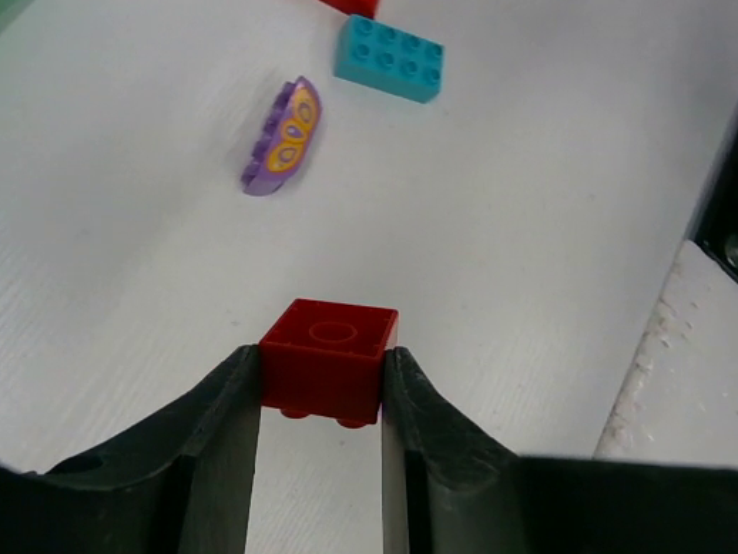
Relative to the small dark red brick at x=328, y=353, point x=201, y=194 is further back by 16.2 centimetres.
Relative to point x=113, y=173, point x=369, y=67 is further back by 5.1 centimetres.
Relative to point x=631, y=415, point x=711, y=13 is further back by 8.8 centimetres.
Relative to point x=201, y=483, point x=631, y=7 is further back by 37.6 centimetres.
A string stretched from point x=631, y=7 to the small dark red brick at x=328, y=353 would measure 45.4 centimetres.
